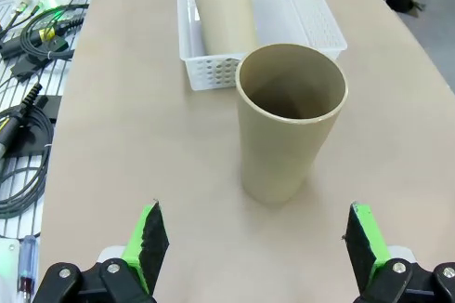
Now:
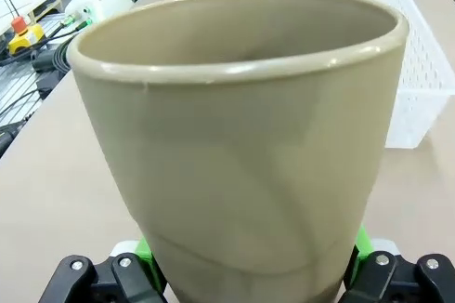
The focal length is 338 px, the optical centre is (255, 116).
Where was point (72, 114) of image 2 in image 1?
[97, 89]
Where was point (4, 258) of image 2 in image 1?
[98, 195]
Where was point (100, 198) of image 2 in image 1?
[150, 137]
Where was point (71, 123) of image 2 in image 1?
[100, 95]
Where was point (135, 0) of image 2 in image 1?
out of view
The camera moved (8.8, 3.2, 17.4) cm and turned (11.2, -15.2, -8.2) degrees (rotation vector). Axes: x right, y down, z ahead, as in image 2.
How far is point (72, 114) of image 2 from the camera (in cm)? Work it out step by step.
In image 1: (97, 89)
Lens distortion: too large to triangulate
Depth by eye ≈ 31.0 cm
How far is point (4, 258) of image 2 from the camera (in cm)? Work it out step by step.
In image 1: (98, 195)
Lens distortion: too large to triangulate
Depth by eye ≈ 18.4 cm
